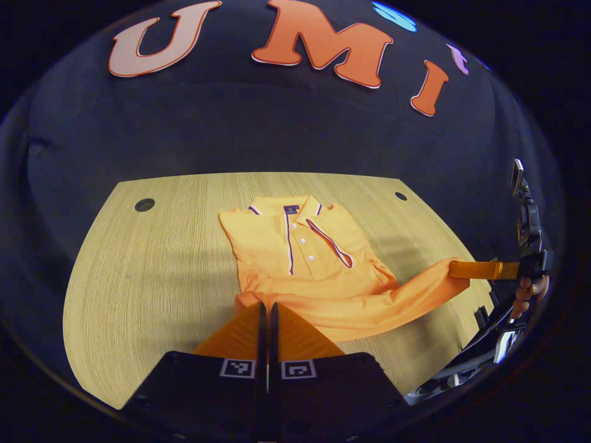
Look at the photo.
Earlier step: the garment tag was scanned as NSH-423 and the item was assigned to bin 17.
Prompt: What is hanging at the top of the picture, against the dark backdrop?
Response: Large decorative letters

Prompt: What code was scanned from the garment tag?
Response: NSH-423

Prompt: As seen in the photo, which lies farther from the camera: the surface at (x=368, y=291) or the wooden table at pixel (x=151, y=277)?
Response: surface at (x=368, y=291)

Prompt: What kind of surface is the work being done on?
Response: The work is being done on a light wood-grain tabletop.

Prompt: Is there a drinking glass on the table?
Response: No, there isn't.

